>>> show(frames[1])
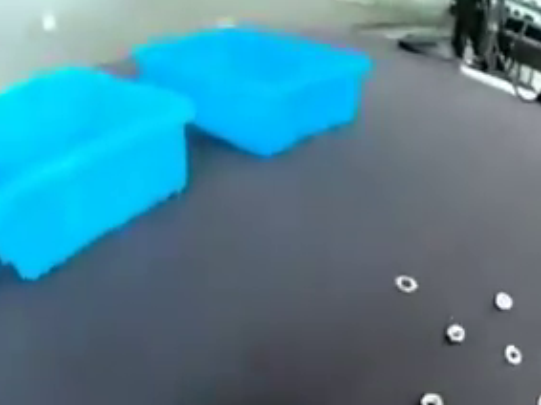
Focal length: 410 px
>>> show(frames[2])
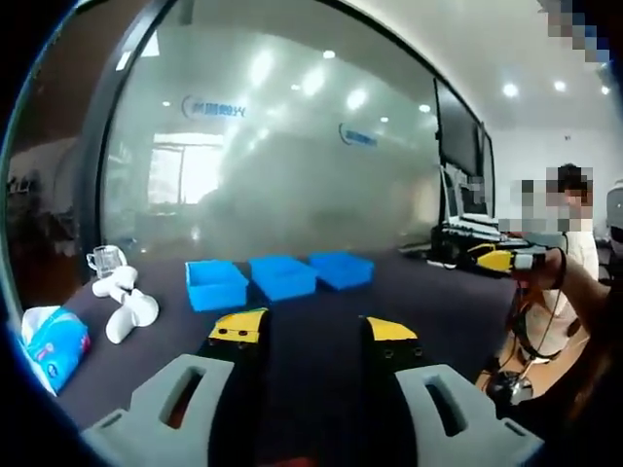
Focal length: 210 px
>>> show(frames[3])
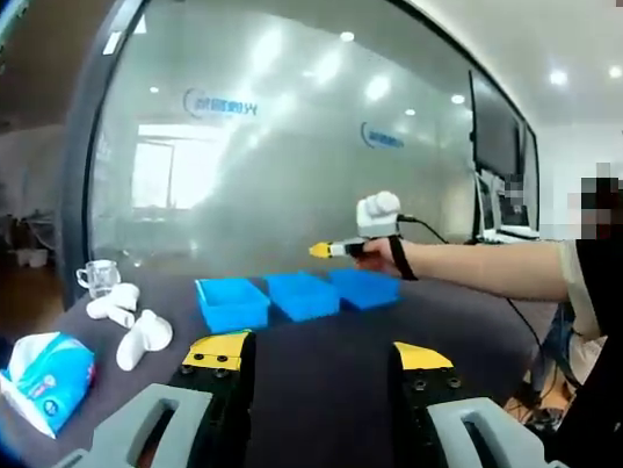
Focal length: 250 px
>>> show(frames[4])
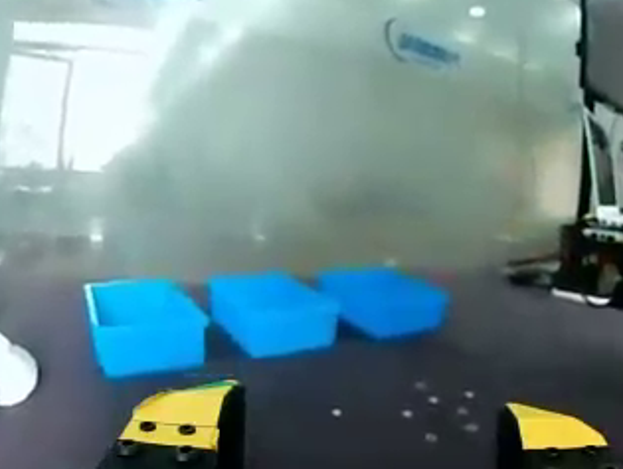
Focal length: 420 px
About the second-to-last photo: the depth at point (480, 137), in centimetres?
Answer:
66
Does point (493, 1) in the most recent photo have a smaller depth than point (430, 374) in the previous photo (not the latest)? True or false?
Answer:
false
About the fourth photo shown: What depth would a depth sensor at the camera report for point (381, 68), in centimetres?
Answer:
86
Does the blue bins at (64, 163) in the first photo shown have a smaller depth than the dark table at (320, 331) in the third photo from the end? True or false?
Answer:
true
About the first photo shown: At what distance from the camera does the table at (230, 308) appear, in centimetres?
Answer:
16
